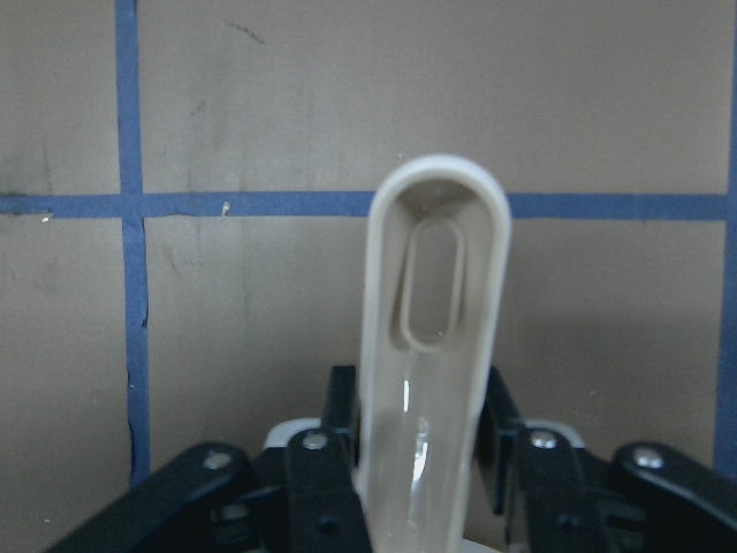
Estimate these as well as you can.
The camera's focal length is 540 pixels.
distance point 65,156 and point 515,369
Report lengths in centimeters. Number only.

20.8

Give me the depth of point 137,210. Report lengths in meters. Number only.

0.227

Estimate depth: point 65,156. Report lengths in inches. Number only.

9.1

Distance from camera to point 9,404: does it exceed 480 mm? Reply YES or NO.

NO

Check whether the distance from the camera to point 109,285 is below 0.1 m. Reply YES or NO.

NO

